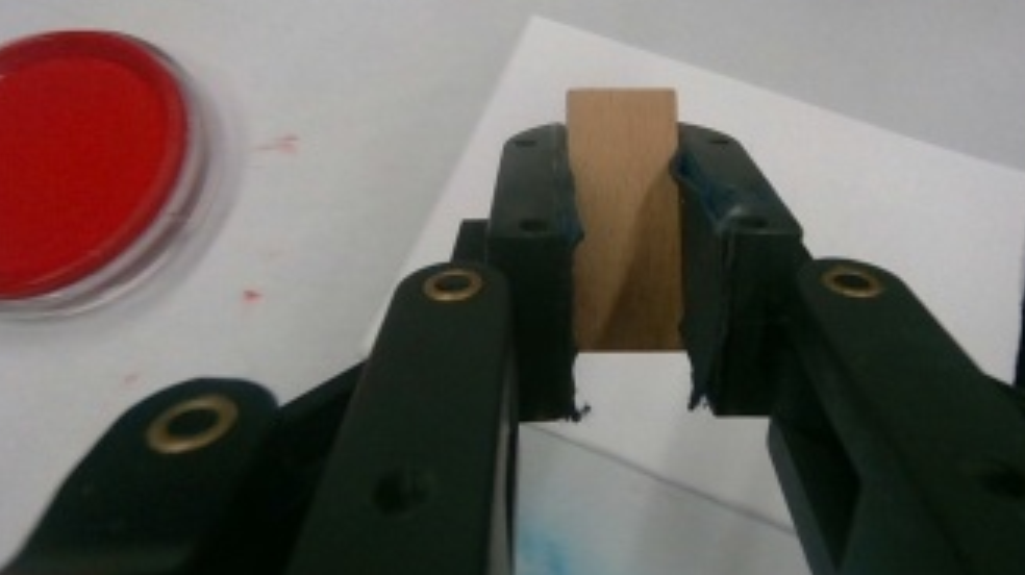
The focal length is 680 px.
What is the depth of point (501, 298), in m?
0.07
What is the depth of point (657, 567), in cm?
14.9
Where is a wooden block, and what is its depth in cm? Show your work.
Location: (629, 220)
Edges: (621, 87), (627, 344)
Size in pixels = √((627 − 621)² + (344 − 87)²) = 257 px
True size ≈ 3.8 cm
Depth = focal length × true size / size in pixels = 680 × 3.8 / 257 = 10.1 cm
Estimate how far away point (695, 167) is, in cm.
9.7
